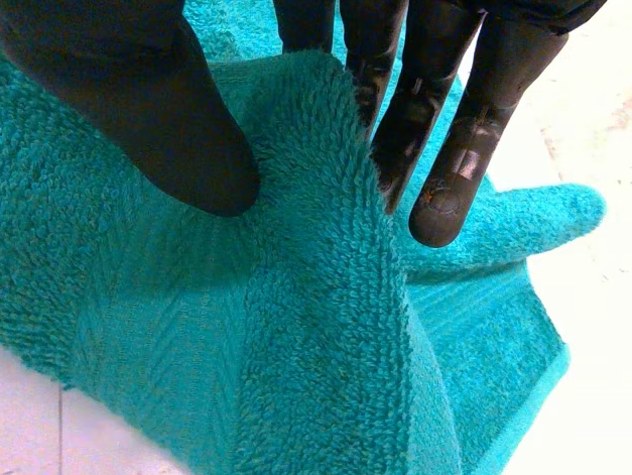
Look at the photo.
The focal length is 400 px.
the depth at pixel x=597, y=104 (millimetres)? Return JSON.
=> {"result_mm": 485}
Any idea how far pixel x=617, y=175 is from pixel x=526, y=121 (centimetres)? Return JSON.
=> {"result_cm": 12.4}
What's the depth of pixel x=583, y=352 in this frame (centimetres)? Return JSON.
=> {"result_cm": 39.7}
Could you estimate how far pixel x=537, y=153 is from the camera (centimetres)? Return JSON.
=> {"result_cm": 49.8}
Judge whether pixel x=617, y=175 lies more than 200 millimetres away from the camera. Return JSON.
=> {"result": true}
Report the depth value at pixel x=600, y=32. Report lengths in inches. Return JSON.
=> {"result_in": 19.2}
